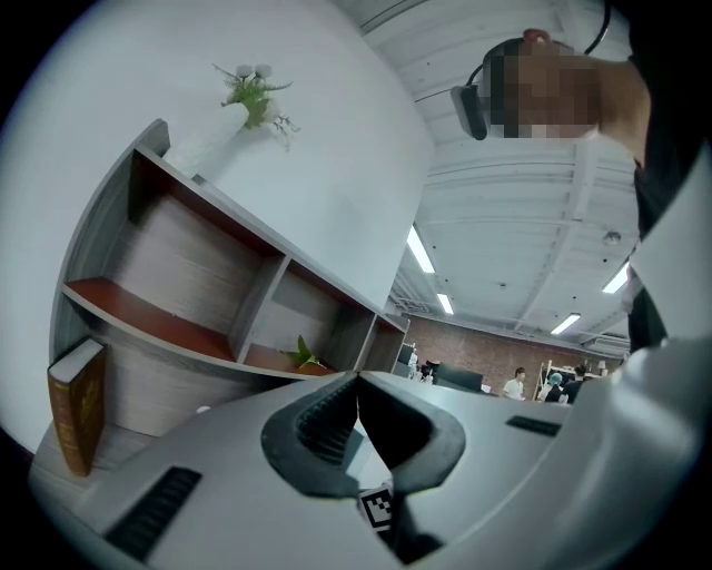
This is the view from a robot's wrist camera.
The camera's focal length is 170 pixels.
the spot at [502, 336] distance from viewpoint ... 374.3 cm
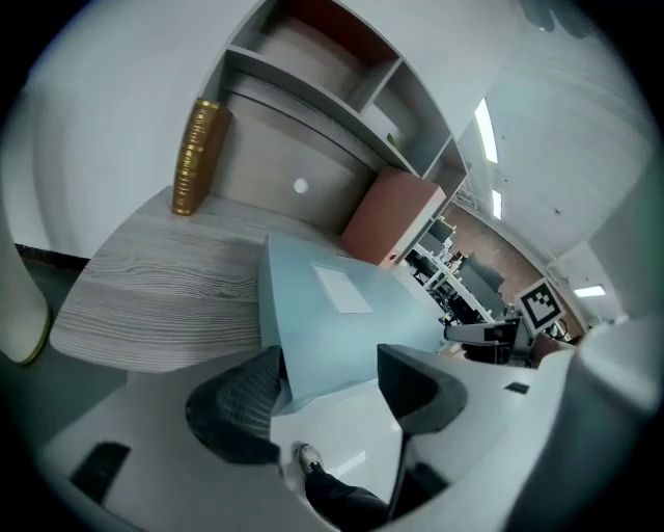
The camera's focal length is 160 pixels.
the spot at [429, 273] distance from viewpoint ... 262.7 cm
